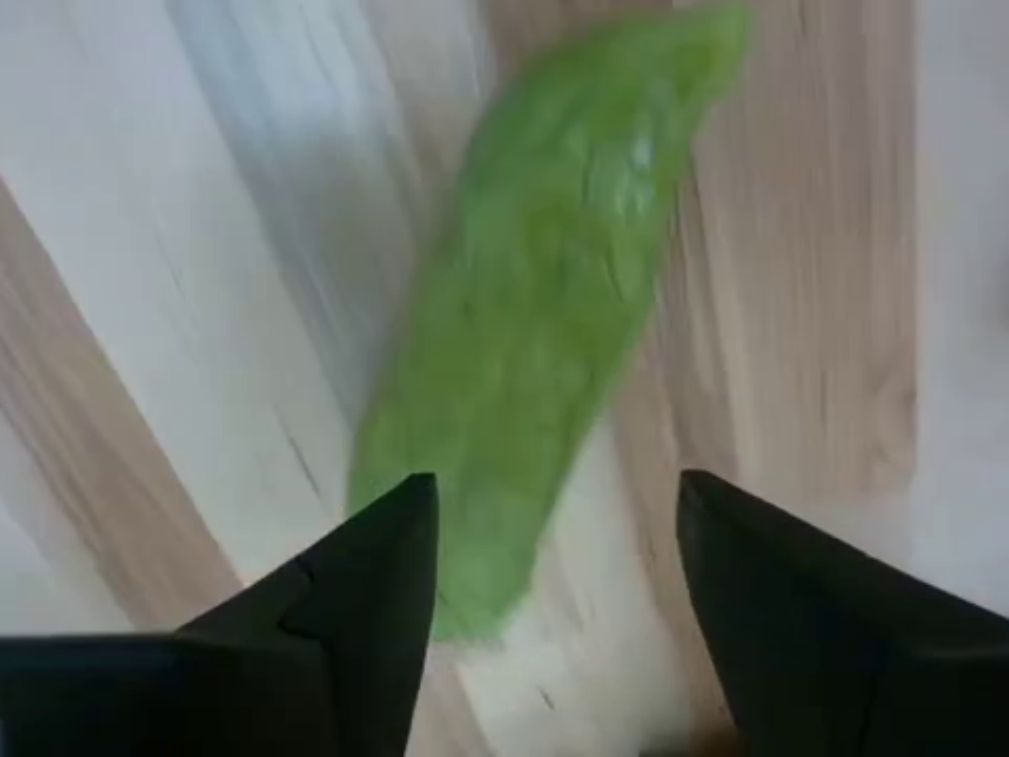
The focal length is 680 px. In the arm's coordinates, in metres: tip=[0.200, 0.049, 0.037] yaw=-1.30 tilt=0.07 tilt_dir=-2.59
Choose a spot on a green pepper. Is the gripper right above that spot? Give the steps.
Green pepper: at (530, 295)
Spot straight below the gripper: (537, 394)
Gap right in the image ≈ -0.002 m
Gap up in the image ≈ 0.022 m
Image right, in the arm's axes = (cos(yaw), sin(yaw)) = (cos(-1.30), sin(-1.30)) = (0.267, -0.964)
Image up, in the arm's axes = (-sin(yaw), cos(yaw)) = (0.964, 0.267)
Move = gap right × image right + gap up × image up = -0.002 × (0.267, -0.964) + 0.022 × (0.964, 0.267) = (0.021, 0.008) m
Target = tip + move = (0.200, 0.049) + (0.021, 0.008) = (0.221, 0.057) m
Length of the move = √(0.021² + 0.008²) = 0.022 m
Lined up (within 0.02 m)? 0.022 ≥ 0.02, so no
